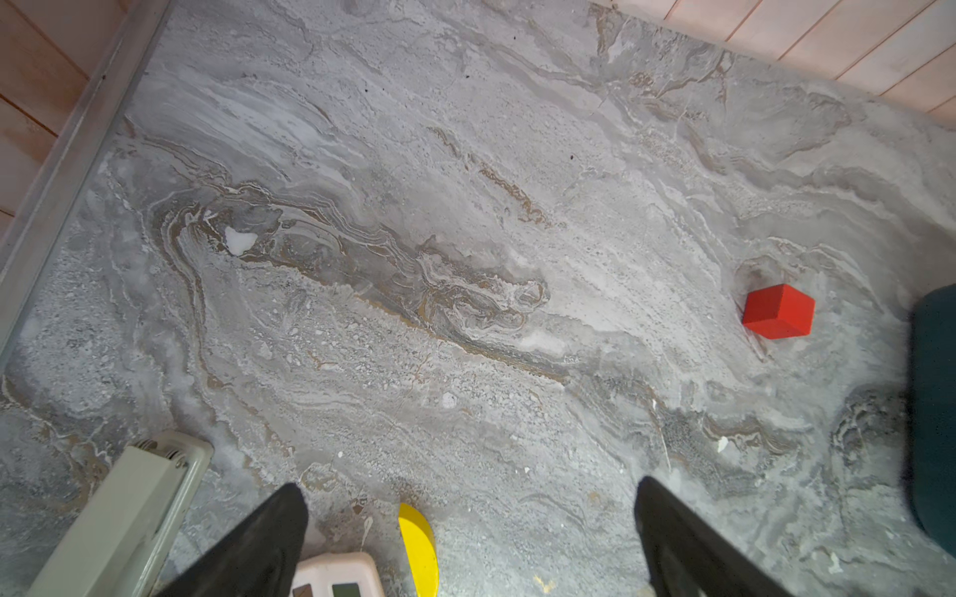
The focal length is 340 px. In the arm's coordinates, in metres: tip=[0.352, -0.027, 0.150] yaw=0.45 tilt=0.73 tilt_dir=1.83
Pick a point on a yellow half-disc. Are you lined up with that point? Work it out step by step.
Yellow half-disc: pixel (416, 529)
Spot straight below the gripper: (437, 437)
Error right in the image ≈ -0.012 m
Error up in the image ≈ -0.043 m
Image right, in the arm's axes = (cos(yaw), sin(yaw)) = (cos(0.45), sin(0.45)) = (0.900, 0.435)
Image up, in the arm's axes = (-sin(yaw), cos(yaw)) = (-0.435, 0.900)
Move = error right × image right + error up × image up = -0.012 × (0.900, 0.435) + (-0.043) × (-0.435, 0.900) = (0.008, -0.044) m
Goal = tip + move = (0.352, -0.027) + (0.008, -0.044) = (0.360, -0.071) m
Length of the move = √(0.008² + (-0.044)²) = 0.045 m
Lined up (within 0.02 m)? 0.045 ≥ 0.02, so no
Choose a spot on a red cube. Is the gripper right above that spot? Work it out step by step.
Red cube: pixel (778, 312)
Spot straight below the gripper: (437, 437)
Error right in the image ≈ 0.255 m
Error up in the image ≈ 0.081 m
Image right, in the arm's axes = (cos(yaw), sin(yaw)) = (cos(0.45), sin(0.45)) = (0.900, 0.435)
Image up, in the arm's axes = (-sin(yaw), cos(yaw)) = (-0.435, 0.900)
Move = error right × image right + error up × image up = 0.255 × (0.900, 0.435) + 0.081 × (-0.435, 0.900) = (0.194, 0.184) m
Goal = tip + move = (0.352, -0.027) + (0.194, 0.184) = (0.546, 0.157) m
Length of the move = √(0.194² + 0.184²) = 0.267 m
Lined up (within 0.02 m)? 0.267 ≥ 0.02, so no
